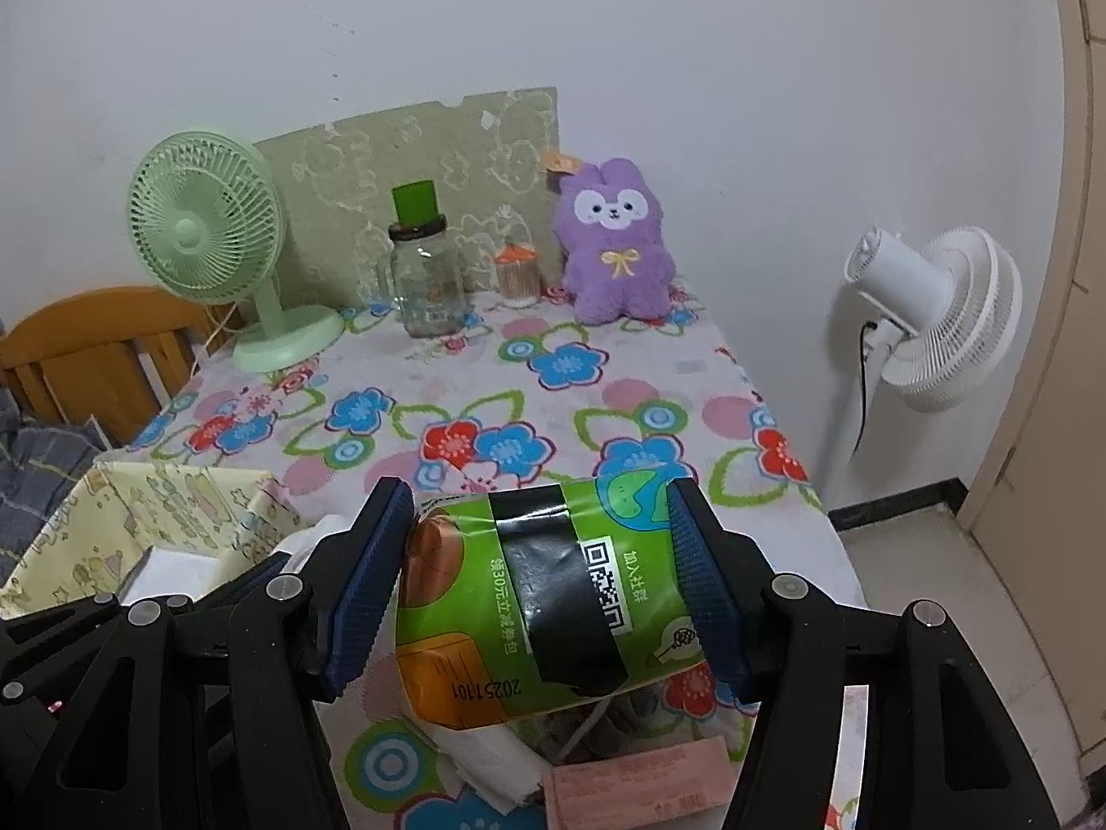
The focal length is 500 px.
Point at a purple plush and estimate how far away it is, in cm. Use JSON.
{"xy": [606, 217], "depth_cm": 58.1}
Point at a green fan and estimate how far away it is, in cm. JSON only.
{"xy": [206, 225], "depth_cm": 44.5}
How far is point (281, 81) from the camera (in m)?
0.57
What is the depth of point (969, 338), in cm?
45.3
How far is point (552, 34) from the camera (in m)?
0.56
